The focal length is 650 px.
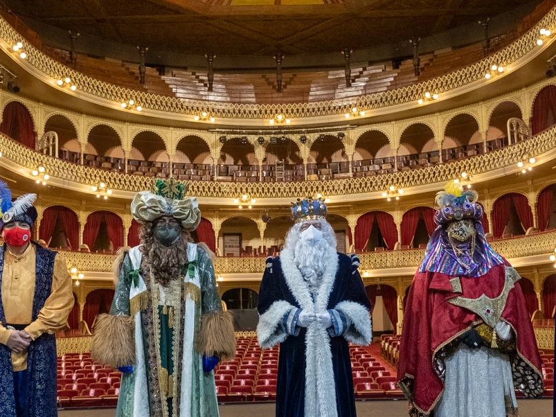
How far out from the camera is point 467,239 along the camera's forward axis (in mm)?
3947

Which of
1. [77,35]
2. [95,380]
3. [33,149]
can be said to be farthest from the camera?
[77,35]

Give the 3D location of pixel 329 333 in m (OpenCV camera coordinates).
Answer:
(0.29, 0.71, 3.64)

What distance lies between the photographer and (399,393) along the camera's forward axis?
8.48 meters

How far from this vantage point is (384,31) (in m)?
24.5

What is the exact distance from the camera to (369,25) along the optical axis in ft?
78.7

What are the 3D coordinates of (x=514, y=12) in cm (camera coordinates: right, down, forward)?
(839, -697, 2285)

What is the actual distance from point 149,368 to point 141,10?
20813 mm

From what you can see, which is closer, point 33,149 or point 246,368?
point 246,368

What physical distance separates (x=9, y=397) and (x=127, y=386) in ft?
2.04

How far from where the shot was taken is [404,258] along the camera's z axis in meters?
21.0

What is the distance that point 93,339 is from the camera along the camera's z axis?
148 inches

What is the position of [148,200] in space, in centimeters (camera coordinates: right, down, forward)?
(-76, -5, 387)

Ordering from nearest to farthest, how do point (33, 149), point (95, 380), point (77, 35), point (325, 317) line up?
point (325, 317) < point (95, 380) < point (33, 149) < point (77, 35)

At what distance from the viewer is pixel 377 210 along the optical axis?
22.8 meters

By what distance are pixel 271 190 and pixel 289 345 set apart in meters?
18.8

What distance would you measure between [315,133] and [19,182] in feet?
32.3

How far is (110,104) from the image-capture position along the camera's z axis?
69.9ft

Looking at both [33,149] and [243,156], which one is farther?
[243,156]

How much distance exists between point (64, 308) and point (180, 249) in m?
0.73

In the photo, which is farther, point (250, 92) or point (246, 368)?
point (250, 92)

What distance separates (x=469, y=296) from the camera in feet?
12.6

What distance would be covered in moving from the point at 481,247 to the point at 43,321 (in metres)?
2.63
